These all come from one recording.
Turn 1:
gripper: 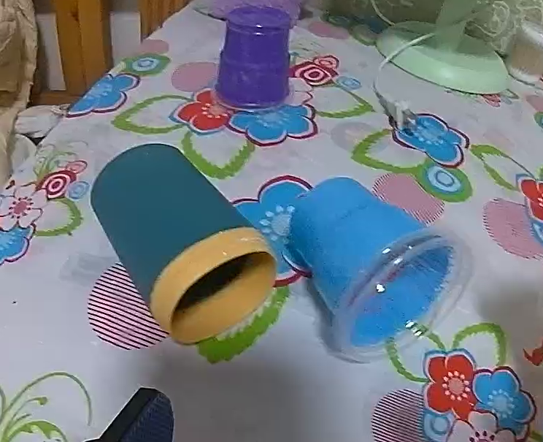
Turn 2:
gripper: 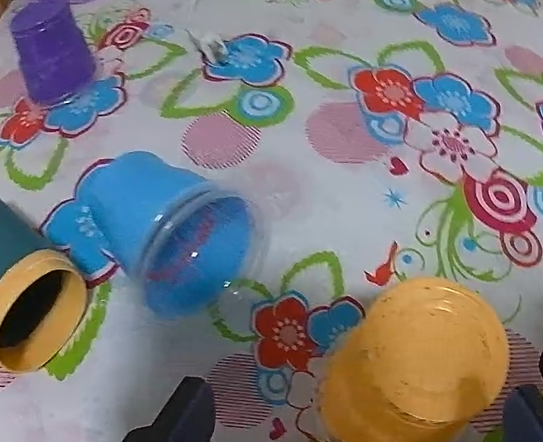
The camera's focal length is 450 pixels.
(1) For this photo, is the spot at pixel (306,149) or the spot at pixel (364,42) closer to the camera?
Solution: The spot at pixel (306,149) is in front.
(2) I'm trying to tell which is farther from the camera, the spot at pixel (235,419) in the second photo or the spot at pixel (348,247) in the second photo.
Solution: The more distant is the spot at pixel (348,247) in the second photo.
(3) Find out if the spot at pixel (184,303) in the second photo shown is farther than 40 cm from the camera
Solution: No.
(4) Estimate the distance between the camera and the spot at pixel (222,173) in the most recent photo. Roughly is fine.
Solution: Approximately 29 cm.
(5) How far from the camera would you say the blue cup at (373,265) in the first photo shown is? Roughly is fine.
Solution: Somewhere near 19 cm.
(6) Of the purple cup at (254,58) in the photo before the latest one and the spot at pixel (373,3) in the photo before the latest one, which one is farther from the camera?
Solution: The spot at pixel (373,3) in the photo before the latest one.
